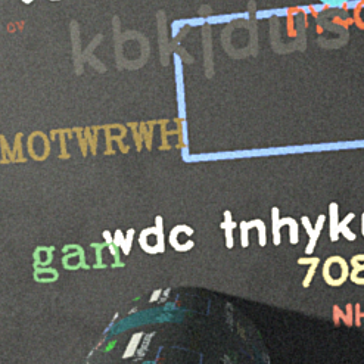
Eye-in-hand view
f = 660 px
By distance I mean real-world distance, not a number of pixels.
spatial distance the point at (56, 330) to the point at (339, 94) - 150 millimetres
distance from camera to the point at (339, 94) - 261 millimetres
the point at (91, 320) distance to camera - 277 millimetres
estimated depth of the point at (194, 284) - 272 millimetres
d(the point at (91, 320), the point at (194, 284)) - 46 millimetres
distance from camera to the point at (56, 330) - 279 millimetres
